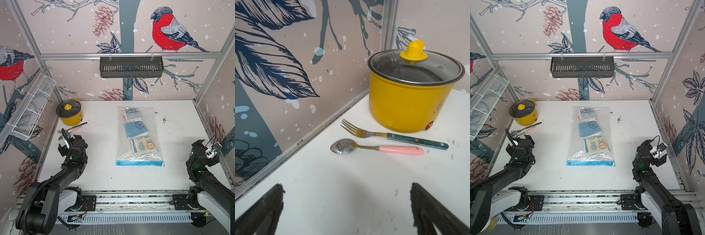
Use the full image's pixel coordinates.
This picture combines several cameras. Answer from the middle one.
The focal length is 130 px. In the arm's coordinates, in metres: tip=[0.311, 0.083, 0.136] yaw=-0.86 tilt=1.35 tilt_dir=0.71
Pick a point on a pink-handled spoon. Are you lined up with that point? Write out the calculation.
Pink-handled spoon: pixel (378, 148)
Going straight down, the gripper lands at: (347, 234)
Error right in the image ~ 0.063 m
Error up in the image ~ 0.122 m
Image right, in the arm's axes = (cos(yaw), sin(yaw)) = (cos(-0.86), sin(-0.86)) = (0.652, -0.758)
Image up, in the arm's axes = (-sin(yaw), cos(yaw)) = (0.758, 0.652)
Move = error right * image right + error up * image up = 0.063 * (0.652, -0.758) + 0.122 * (0.758, 0.652) = (0.134, 0.032) m
Target = tip + move = (0.311, 0.083) + (0.134, 0.032) = (0.445, 0.115) m
Length of the move = sqrt(0.134**2 + 0.032**2) = 0.138 m
Lined up (within 0.02 m)? 0.138 >= 0.02, so no
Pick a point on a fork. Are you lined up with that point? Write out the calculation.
Fork: pixel (392, 135)
Going straight down, the gripper lands at: (347, 234)
Error right in the image ~ 0.097 m
Error up in the image ~ 0.148 m
Image right, in the arm's axes = (cos(yaw), sin(yaw)) = (cos(-0.86), sin(-0.86)) = (0.652, -0.758)
Image up, in the arm's axes = (-sin(yaw), cos(yaw)) = (0.758, 0.652)
Move = error right * image right + error up * image up = 0.097 * (0.652, -0.758) + 0.148 * (0.758, 0.652) = (0.175, 0.023) m
Target = tip + move = (0.311, 0.083) + (0.175, 0.023) = (0.486, 0.106) m
Length of the move = sqrt(0.175**2 + 0.023**2) = 0.177 m
Lined up (within 0.02 m)? 0.177 >= 0.02, so no
